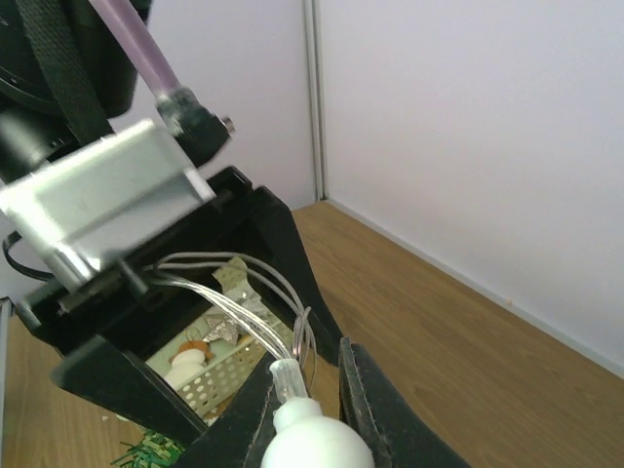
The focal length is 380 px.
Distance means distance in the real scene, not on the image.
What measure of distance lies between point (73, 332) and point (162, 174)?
0.09m

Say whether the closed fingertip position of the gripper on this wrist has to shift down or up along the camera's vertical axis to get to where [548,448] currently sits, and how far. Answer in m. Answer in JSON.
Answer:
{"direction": "down", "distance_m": 0.210}

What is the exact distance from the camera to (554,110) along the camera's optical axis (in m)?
0.49

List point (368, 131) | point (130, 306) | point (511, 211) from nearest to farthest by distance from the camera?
point (130, 306) → point (511, 211) → point (368, 131)

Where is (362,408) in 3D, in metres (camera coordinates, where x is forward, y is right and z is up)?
(0.063, 0.008, -0.029)

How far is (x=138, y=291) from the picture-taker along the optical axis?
0.458 ft

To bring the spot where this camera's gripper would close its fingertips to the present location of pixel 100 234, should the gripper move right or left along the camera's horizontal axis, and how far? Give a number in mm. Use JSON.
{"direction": "left", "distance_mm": 55}

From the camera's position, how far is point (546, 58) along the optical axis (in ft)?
1.55

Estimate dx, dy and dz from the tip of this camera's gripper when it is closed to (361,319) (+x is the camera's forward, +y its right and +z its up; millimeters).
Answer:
(526, 77, -104)

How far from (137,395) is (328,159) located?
88.2 centimetres

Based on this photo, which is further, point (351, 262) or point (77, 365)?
point (351, 262)

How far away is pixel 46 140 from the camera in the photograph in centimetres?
16.4

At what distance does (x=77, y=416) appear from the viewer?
50.4cm

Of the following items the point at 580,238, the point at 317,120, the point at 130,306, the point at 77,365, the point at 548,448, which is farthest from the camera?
the point at 317,120

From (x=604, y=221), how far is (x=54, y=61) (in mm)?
584

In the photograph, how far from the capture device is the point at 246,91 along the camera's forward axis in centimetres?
81.1

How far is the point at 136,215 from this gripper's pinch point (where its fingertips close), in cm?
6.0

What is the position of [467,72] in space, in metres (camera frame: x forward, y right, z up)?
(0.568, 0.231, 0.244)

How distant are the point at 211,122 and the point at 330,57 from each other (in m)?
0.80

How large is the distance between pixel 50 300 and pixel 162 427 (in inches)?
2.40

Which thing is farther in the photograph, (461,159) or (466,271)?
(466,271)

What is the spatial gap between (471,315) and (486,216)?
164 millimetres

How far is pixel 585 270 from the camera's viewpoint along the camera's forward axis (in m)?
0.53

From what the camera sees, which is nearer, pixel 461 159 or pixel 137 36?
pixel 137 36

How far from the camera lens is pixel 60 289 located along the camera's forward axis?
13.8cm

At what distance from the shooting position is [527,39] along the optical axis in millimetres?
483

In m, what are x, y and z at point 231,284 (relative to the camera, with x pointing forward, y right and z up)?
(0.695, -0.149, -0.089)
